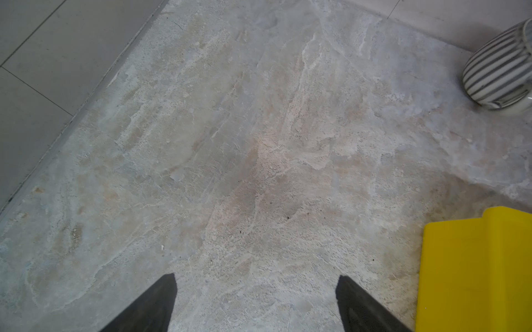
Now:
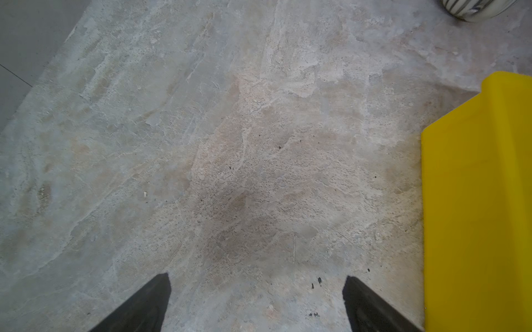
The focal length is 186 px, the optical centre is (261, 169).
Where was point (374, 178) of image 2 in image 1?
[372, 261]
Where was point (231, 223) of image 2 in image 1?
[235, 287]
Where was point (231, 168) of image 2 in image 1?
[241, 232]
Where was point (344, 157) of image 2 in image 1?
[346, 236]
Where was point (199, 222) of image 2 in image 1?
[206, 282]
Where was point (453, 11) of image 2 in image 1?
[474, 97]
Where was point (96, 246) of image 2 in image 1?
[115, 291]
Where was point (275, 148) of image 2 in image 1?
[284, 217]
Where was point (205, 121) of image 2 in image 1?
[223, 182]
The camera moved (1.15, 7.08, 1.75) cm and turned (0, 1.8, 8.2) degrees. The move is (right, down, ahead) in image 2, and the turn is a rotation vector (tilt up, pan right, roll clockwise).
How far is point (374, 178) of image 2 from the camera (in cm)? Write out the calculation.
Match in image 1: (372, 261)
Lens distortion: small, but non-square pixels can throw off triangulation
Depth ≈ 19.8 cm
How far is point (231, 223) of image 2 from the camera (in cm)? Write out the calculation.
Match in image 1: (235, 287)
Lens distortion: small, but non-square pixels can throw off triangulation
Depth ≈ 17.6 cm
